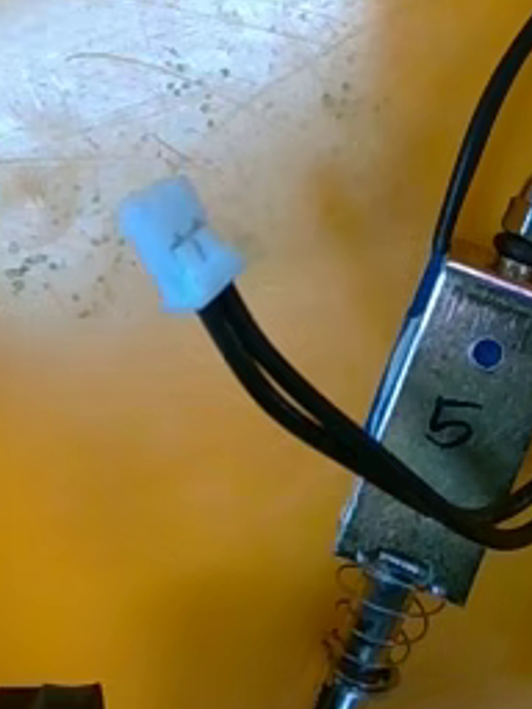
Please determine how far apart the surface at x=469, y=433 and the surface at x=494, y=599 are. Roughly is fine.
3 cm
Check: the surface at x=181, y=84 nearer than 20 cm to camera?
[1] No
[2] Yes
[2]
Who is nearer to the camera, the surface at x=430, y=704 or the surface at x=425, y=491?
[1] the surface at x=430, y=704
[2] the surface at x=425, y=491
[2]
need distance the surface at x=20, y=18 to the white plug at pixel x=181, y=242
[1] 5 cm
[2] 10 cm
[1]
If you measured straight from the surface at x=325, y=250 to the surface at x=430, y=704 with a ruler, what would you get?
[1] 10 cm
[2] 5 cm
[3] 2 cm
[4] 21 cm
[2]
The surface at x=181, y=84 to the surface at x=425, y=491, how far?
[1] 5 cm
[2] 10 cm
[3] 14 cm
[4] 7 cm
[1]
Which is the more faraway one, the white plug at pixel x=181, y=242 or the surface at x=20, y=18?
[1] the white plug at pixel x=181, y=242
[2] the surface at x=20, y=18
[2]
